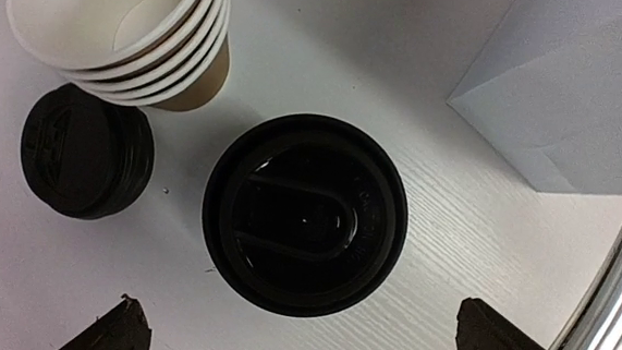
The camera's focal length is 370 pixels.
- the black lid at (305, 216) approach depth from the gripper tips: 5.5cm
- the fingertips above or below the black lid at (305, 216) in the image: below
